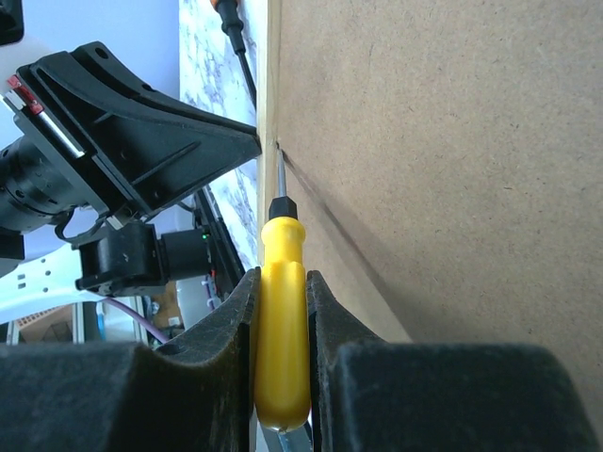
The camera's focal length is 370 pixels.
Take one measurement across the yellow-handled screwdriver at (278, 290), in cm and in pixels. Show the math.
Real span ≈ 1.5 cm
Edges: (260, 290), (304, 290)
Span in pixels = 304 - 260 = 44 px
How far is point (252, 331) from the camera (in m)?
0.086
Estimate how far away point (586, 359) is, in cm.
7.6
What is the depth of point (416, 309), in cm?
12.6
